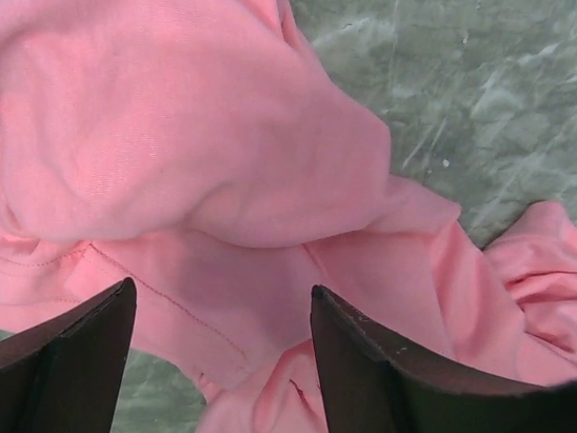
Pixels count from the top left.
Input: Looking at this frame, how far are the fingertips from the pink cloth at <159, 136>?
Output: 61 mm
